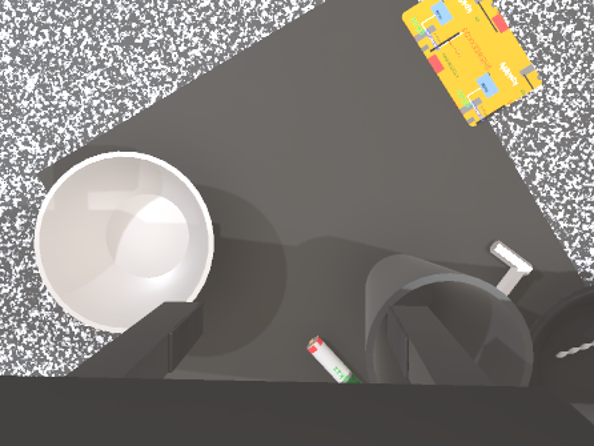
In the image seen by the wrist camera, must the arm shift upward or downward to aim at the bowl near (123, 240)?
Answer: Up.
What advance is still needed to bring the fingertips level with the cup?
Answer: Around 6.6 centimeters.
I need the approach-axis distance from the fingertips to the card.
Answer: Around 10.9 centimeters.
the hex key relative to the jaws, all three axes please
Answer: Right: 13.1 centimeters, then up: 0.2 centimeters, then forward: 10.1 centimeters.
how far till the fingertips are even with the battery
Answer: Around 9.9 centimeters.
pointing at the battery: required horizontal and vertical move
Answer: Right: 1.6 centimeters, then down: 5.9 centimeters.
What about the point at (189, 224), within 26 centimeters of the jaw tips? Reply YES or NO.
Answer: YES.
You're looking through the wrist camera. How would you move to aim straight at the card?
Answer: Right: 10.6 centimeters, then up: 14.0 centimeters.
